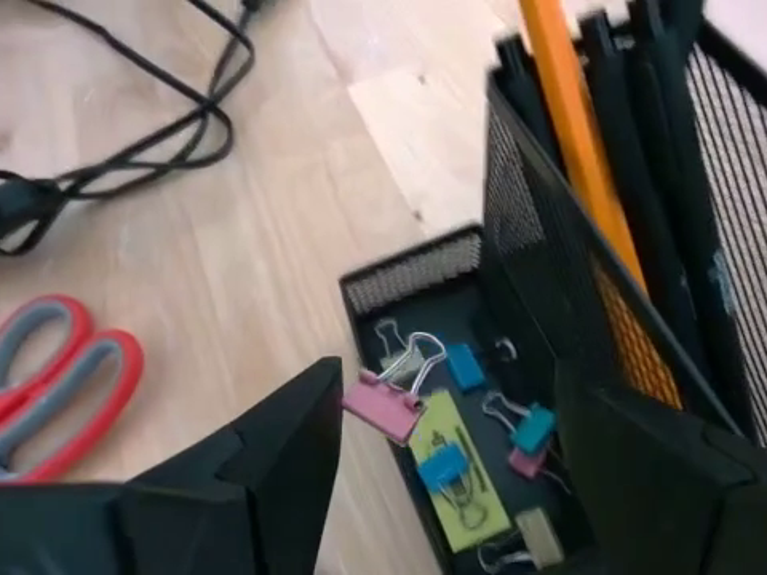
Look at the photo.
1. From the camera's view, does the red-handled steel scissors add to the count of things on the gripper's right side?
no
2. Camera's-eye view: which sideways move, right or left, would carry the gripper clear of the red-handled steel scissors?
right
3. Suppose someone pokes the organizer @ [523, 278] so it slides right in the picture; does it go toward the centre or away from the centre of the frame?
away from the centre
